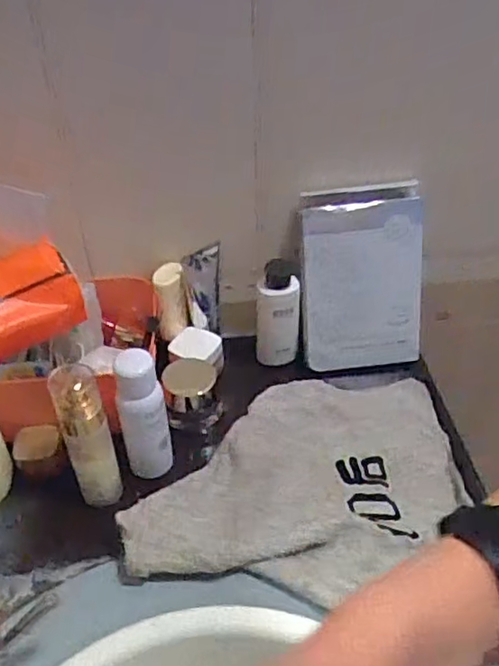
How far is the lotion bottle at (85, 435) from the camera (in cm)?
55.1
